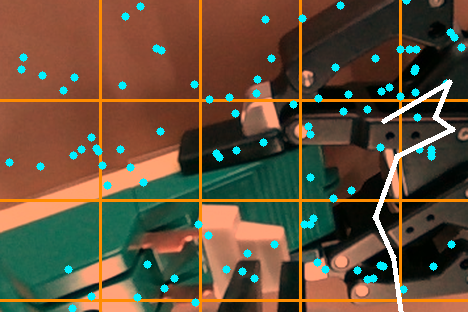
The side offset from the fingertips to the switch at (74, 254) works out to six centimetres left.
